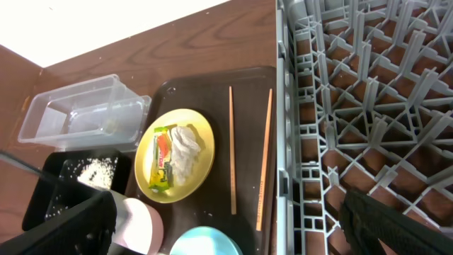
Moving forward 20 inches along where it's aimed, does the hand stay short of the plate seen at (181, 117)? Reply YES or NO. NO
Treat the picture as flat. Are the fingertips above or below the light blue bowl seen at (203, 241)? above
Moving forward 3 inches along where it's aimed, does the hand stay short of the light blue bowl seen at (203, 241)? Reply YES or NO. YES
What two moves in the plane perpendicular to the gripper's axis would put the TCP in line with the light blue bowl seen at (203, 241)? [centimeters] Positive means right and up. -3.2, -22.5
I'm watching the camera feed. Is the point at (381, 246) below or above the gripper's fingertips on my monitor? below
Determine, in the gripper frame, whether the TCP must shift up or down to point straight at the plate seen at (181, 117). down
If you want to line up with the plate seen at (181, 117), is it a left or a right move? left
